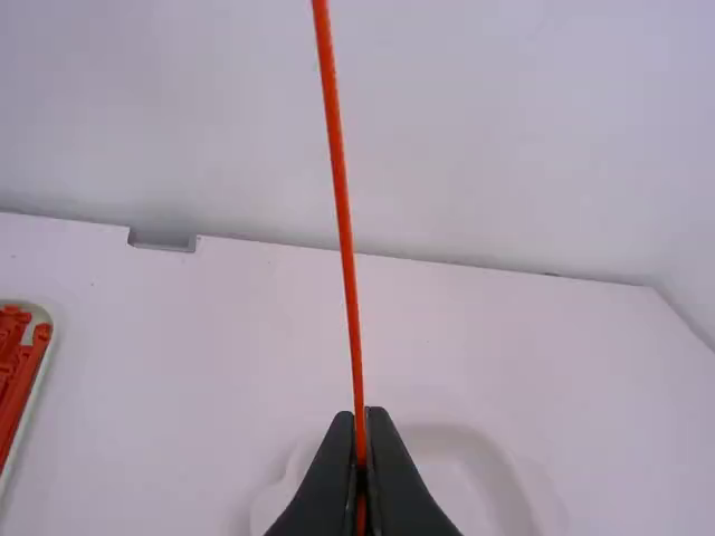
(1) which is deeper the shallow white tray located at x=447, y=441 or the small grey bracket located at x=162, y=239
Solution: the small grey bracket
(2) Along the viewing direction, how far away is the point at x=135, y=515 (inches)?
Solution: 10.7 in
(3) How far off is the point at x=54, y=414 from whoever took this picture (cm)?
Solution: 29.8 cm
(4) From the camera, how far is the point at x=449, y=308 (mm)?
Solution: 532 mm
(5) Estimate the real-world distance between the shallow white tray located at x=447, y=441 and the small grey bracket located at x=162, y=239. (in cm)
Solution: 34.8 cm
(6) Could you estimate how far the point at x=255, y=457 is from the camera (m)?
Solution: 0.323 m
